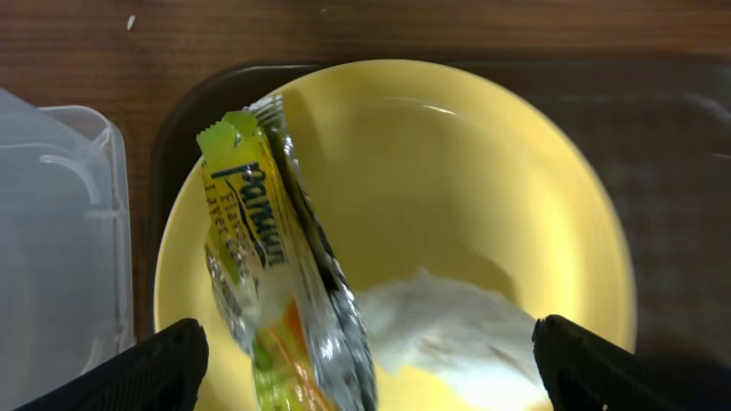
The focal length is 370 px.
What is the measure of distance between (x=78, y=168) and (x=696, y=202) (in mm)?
289

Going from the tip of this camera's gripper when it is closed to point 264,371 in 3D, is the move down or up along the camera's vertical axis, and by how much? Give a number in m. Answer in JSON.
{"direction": "down", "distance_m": 0.030}

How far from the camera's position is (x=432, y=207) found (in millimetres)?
171

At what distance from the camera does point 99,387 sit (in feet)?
0.20

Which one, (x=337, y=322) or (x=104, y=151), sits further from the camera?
(x=104, y=151)

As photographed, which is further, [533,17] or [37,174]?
[533,17]

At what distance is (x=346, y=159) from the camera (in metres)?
0.17

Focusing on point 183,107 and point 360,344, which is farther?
point 183,107

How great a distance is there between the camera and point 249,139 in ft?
0.44

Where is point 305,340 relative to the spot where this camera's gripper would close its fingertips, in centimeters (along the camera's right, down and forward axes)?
(-2.2, 1.6, 4.0)

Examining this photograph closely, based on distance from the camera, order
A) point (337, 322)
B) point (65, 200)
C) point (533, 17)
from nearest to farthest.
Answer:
point (337, 322)
point (65, 200)
point (533, 17)

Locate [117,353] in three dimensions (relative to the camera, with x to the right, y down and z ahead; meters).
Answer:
(-0.101, 0.059, 0.147)

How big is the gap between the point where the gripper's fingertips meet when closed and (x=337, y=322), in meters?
0.04

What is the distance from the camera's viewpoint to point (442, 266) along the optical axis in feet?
0.55

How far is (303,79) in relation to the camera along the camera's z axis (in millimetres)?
152

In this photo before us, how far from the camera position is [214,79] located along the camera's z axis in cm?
17.2

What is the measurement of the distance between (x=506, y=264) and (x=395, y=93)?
3.64 inches

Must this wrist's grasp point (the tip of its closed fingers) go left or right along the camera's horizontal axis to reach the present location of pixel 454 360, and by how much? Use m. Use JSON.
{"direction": "right", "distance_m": 0.033}

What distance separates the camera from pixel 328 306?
0.13 meters

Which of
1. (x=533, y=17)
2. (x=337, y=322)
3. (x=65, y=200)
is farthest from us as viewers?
(x=533, y=17)

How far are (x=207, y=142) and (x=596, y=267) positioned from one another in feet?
0.55

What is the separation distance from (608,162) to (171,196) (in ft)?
0.67

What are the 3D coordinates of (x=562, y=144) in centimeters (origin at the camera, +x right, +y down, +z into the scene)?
(8.3, -2.6, 15.8)

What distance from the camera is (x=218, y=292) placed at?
5.81 inches

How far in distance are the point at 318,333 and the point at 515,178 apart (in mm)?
109

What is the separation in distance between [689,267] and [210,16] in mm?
261

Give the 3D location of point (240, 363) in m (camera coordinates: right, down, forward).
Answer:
(-0.051, 0.063, 0.148)
